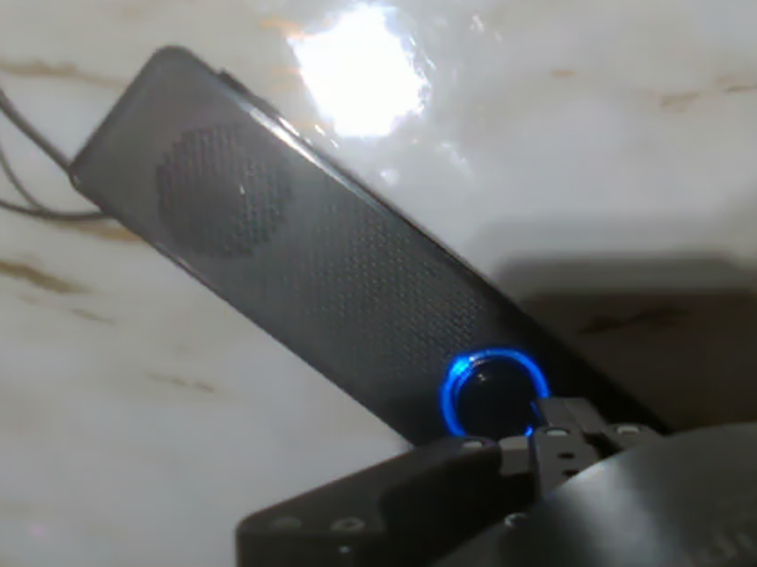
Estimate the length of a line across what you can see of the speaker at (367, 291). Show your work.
True size ≈ 5.9 cm
Endpoints: (312, 365), (417, 227)
Apparent size = sqrt((417 - 312)^2 + (365 - 227)^2) = 173 px
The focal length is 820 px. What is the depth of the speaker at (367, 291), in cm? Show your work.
Distance = focal length * true size / apparent size = 820 * 5.9 / 173 = 28.0 cm
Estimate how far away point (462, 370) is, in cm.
27.8
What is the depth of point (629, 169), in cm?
32.3
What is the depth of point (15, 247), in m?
0.331
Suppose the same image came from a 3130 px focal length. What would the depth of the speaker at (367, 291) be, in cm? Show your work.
Distance = focal length * true size / apparent size = 3130 * 5.9 / 173 = 106.7 cm
